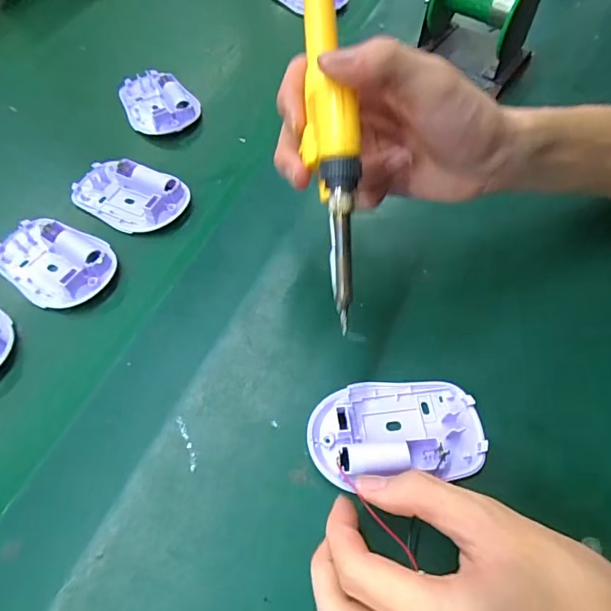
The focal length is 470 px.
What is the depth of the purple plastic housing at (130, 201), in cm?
35.8
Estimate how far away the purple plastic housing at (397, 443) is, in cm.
26.2
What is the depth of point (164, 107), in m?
0.412
